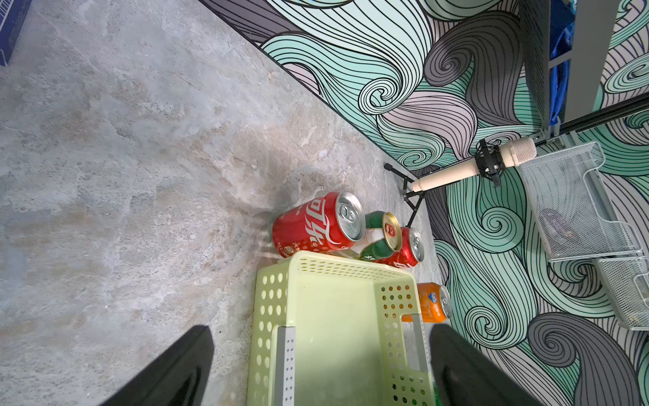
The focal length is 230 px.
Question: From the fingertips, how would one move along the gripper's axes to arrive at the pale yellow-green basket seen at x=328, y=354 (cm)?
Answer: 1.1 right, 23.2 down, 13.8 forward

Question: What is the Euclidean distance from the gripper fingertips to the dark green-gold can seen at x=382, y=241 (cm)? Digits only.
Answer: 23.0

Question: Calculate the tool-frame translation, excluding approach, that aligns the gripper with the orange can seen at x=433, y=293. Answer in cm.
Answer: 20.1 right, 22.1 down

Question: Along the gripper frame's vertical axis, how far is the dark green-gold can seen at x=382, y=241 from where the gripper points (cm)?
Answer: 9.1 down

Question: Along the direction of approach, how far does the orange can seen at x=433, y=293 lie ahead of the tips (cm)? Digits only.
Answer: 23.1

